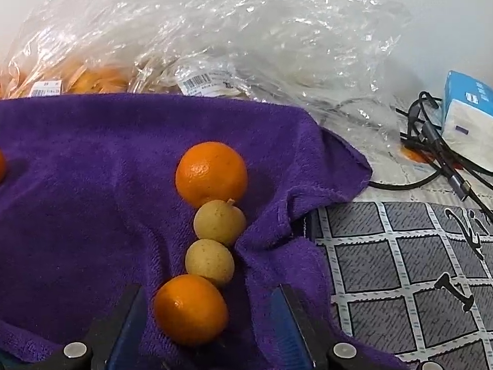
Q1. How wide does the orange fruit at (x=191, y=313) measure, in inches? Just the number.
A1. 1.2

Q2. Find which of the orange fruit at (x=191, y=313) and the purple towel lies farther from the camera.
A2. purple towel

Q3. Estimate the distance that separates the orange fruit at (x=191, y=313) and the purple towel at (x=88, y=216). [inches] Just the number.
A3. 4.2

